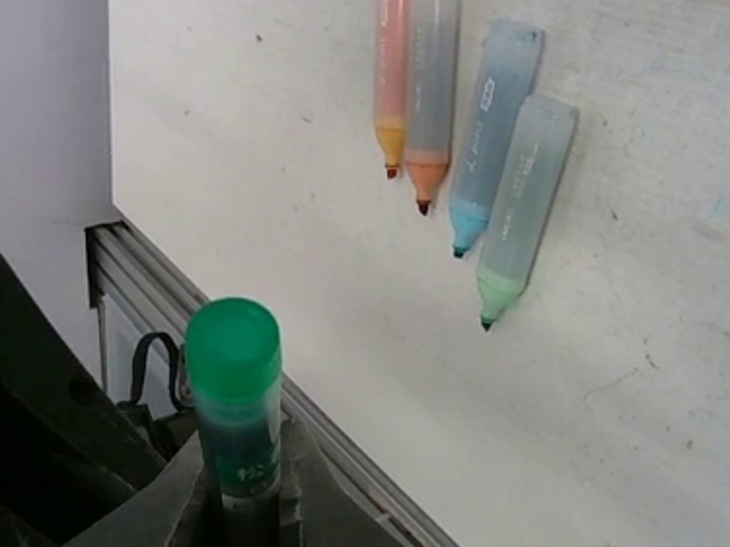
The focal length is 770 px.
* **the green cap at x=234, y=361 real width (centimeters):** 1
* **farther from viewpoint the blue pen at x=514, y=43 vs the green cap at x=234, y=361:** blue pen
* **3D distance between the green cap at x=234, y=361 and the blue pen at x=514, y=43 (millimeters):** 259
